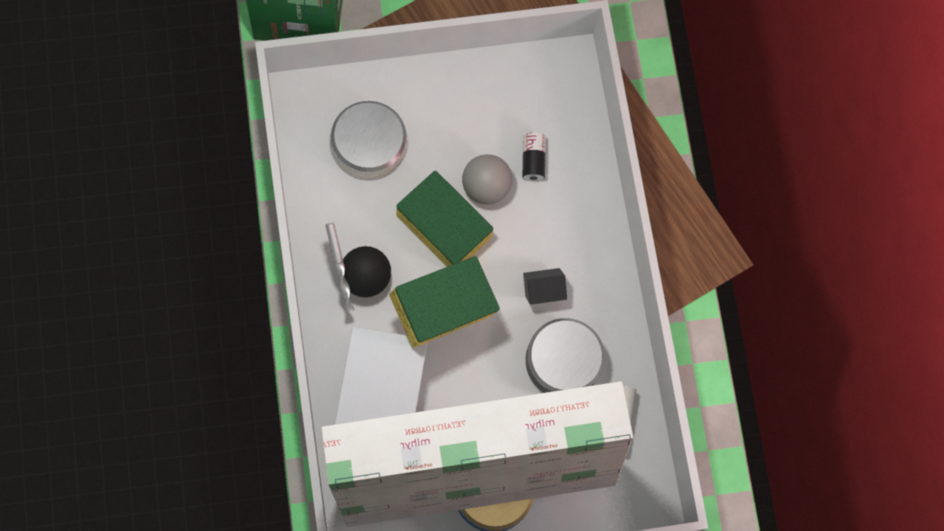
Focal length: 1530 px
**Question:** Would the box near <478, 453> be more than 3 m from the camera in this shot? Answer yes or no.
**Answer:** no

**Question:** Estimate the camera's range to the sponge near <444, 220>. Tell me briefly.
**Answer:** 1.70 m.

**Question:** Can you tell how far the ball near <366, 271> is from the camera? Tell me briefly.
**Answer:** The camera is 1.66 m from the ball near <366, 271>.

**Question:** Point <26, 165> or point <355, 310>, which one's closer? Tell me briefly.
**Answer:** Point <355, 310>.

